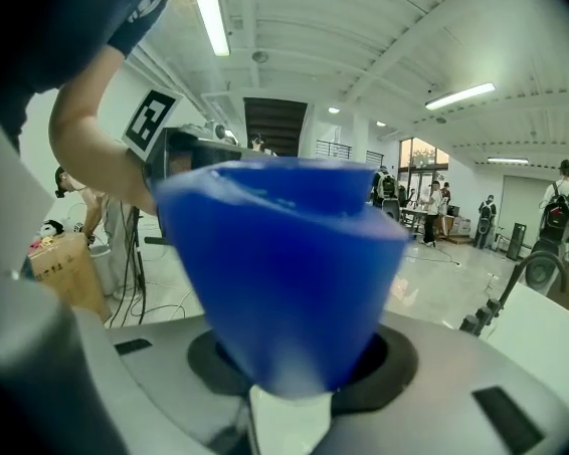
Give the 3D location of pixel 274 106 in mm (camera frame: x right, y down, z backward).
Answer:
(-268, -2636, -2796)

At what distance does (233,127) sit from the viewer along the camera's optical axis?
3.988 meters

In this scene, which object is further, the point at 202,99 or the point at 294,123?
the point at 294,123

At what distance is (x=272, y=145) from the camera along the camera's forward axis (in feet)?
12.546

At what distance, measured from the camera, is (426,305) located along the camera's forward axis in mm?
1080

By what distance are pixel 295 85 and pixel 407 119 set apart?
9.126 feet

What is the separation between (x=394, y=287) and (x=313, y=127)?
3235mm

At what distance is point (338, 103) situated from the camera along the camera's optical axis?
2.341m

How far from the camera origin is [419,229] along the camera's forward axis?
346.7 cm

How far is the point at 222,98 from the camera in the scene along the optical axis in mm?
2514

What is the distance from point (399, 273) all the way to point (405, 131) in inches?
134.02

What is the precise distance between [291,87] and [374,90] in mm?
1582

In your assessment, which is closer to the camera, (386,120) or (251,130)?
(386,120)

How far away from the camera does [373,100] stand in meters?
2.237

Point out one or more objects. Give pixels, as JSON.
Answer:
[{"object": "bottle", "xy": [279, 266]}]

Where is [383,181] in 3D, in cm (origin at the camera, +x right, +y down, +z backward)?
(163.1, -76.9, -213.5)

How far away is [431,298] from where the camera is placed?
1.158 meters
